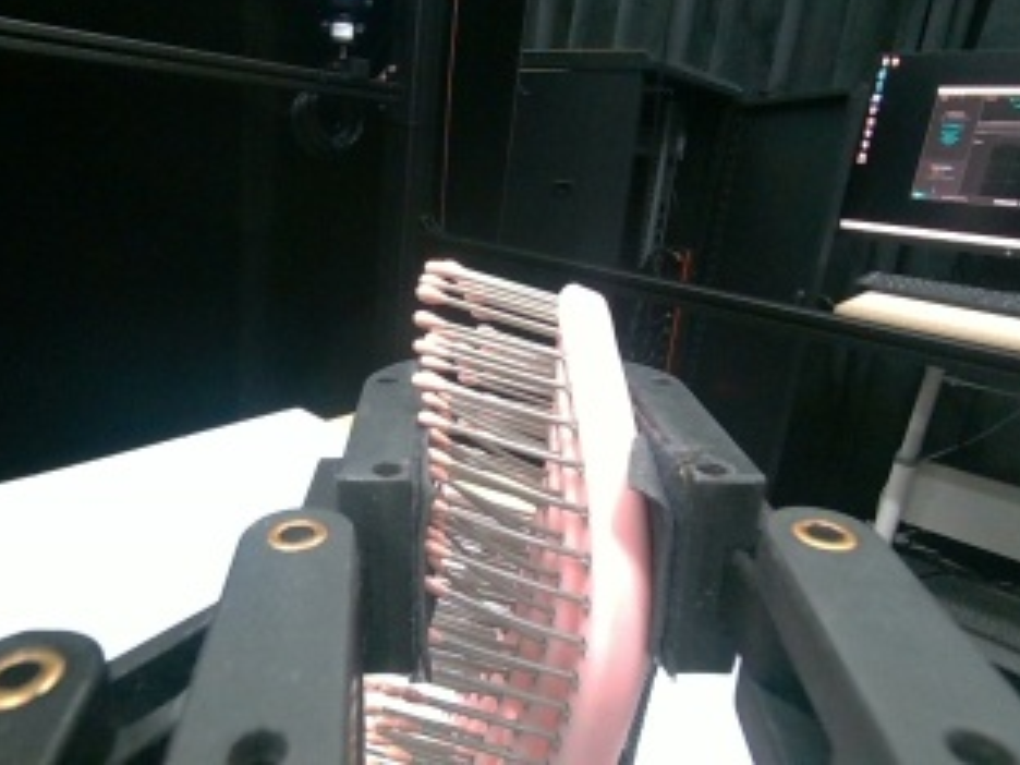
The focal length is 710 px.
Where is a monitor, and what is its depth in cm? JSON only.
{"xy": [1005, 135], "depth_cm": 127.4}
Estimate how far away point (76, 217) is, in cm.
115.2
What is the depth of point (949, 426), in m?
1.541
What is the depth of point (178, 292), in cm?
131.3
